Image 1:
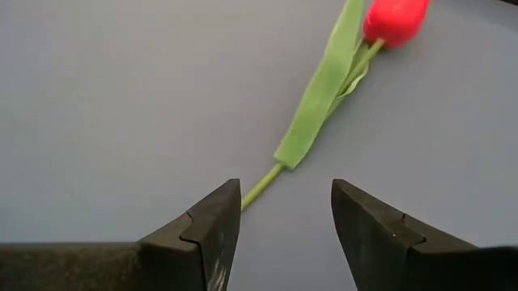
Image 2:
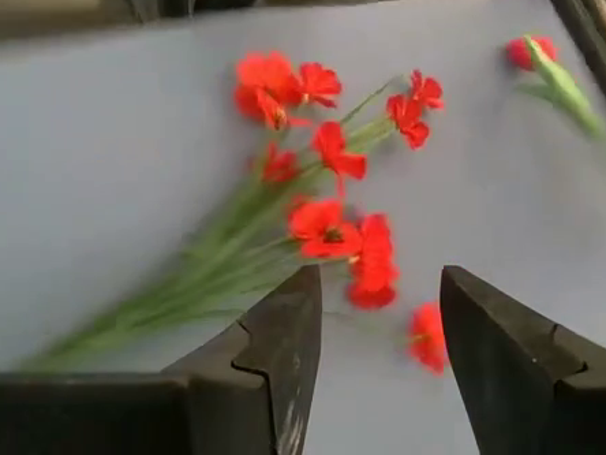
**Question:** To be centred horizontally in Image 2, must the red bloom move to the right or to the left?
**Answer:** left

